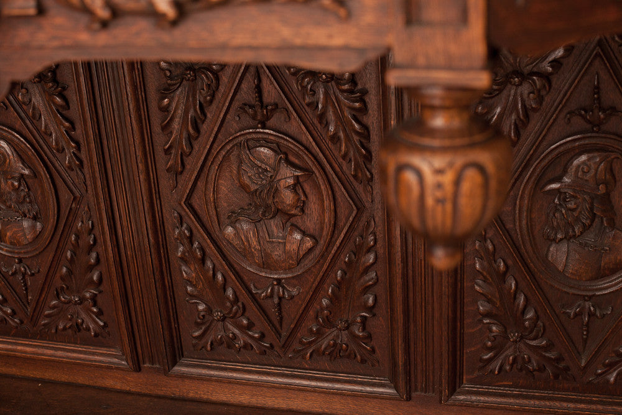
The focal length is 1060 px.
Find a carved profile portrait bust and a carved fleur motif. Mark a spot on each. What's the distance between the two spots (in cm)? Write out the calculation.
Carved profile portrait bust: at (269, 208), depth ~ 106.2 cm
Carved fleur motif: at (346, 308), depth ~ 108.4 cm
Difference in the image plane ~ 12.9 cm
Depth difference = 108.4 - 106.2 = 2.2 cm
Total distance = sqrt(difference in the image plane**2 + depth difference**2) = sqrt(12.9**2 + 2.2**2) = 13.1 cm
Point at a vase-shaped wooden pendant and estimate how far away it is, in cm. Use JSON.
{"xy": [445, 172], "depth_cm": 63.6}
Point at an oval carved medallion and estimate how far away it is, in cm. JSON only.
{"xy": [269, 203], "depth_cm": 106.1}
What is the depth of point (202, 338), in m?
1.14
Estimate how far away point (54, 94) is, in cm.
107.6
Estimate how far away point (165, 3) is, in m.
0.65
